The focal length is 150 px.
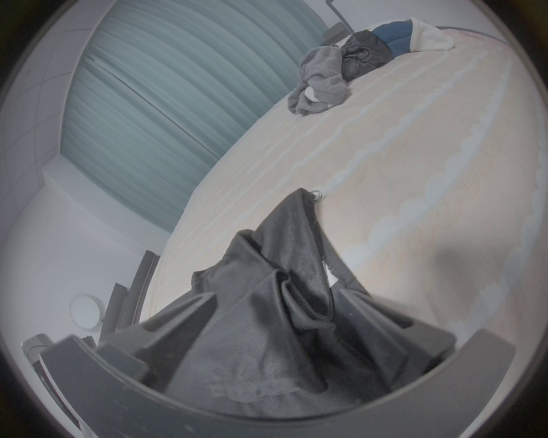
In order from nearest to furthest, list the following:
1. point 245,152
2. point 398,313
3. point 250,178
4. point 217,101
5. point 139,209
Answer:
point 398,313
point 250,178
point 245,152
point 217,101
point 139,209

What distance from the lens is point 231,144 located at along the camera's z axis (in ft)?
4.629

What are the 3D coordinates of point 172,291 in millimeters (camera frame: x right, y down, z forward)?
(-264, 188, 317)

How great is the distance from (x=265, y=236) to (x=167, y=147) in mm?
1834

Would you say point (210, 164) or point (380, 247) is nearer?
point (380, 247)

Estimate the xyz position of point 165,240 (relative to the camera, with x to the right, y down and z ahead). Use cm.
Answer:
(-176.6, 33.9, 206.4)

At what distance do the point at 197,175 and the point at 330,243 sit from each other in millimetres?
1851

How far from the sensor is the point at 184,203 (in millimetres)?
1849

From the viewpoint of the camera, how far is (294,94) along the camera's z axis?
34.4 centimetres

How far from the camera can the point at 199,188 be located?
3.535 feet

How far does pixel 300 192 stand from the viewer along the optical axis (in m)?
0.132

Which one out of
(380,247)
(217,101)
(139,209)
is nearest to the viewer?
(380,247)

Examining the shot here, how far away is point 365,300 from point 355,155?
0.452 feet

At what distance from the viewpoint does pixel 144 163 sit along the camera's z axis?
136.9cm

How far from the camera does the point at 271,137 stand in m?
0.399

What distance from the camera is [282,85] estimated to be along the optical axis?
1.057 meters

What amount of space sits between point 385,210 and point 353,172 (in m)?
0.055

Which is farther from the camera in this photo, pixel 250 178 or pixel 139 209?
pixel 139 209

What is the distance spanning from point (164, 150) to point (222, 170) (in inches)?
49.89

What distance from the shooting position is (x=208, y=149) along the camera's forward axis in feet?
4.624

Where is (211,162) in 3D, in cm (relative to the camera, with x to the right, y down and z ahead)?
(-69.4, -63.8, 151.3)

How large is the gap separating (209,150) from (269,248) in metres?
1.653

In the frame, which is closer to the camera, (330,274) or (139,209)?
(330,274)
